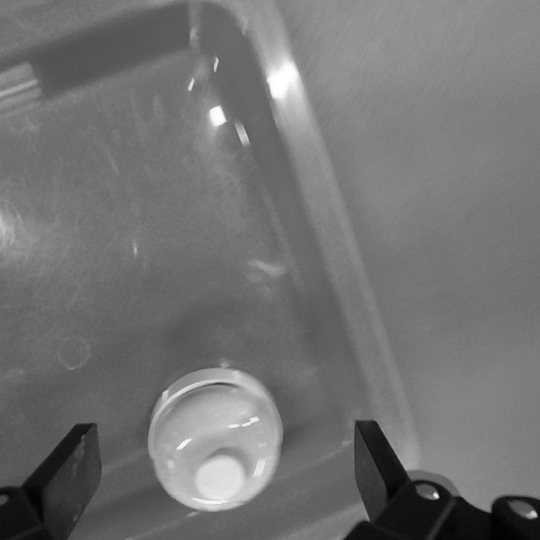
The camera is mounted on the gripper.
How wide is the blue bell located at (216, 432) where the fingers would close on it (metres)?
0.063
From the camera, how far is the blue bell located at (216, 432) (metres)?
0.189
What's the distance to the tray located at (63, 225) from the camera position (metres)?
0.195
